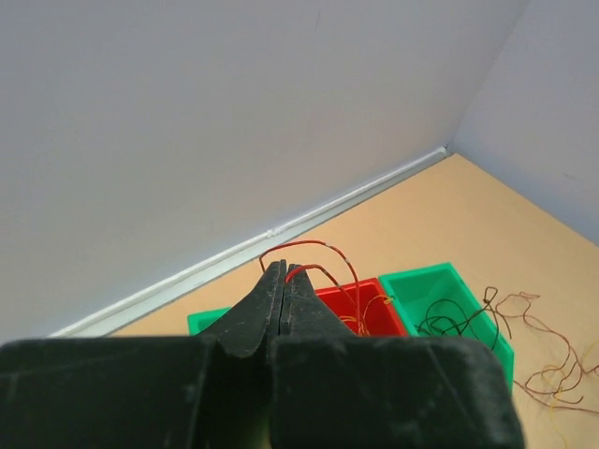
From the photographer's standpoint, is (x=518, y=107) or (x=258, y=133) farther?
(x=518, y=107)

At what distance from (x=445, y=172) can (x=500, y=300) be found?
329 millimetres

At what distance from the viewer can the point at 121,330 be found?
0.460 m

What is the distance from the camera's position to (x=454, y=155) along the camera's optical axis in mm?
871

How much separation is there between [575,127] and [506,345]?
515mm

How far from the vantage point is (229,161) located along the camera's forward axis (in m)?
0.442

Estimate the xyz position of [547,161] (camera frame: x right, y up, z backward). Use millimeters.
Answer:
(520, 145, -767)

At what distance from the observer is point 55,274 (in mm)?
381

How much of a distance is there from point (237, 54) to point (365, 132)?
310 mm

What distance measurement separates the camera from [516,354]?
0.528 m

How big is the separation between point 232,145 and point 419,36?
324 millimetres

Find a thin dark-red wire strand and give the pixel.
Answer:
(343,257)

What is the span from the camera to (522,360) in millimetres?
524

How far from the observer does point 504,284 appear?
619mm

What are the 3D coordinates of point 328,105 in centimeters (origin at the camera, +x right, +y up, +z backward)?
(3.5, 16.8, -49.3)

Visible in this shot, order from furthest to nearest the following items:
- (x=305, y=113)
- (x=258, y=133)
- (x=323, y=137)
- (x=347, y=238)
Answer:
1. (x=347, y=238)
2. (x=323, y=137)
3. (x=305, y=113)
4. (x=258, y=133)

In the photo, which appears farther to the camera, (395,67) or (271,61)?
(395,67)

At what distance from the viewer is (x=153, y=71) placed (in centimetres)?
30.5
